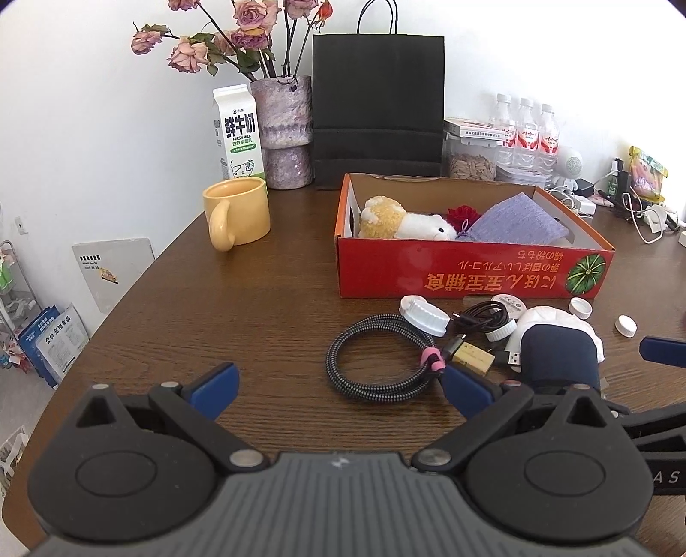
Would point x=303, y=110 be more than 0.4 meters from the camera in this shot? Yes
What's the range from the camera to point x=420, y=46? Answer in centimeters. Approximately 46 centimeters
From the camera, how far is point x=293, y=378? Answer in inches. Approximately 10 inches
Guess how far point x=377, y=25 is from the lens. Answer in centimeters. Approximately 51 centimeters
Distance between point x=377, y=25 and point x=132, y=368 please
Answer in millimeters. Approximately 740 millimeters
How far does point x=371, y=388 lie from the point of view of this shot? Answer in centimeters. Approximately 22 centimeters
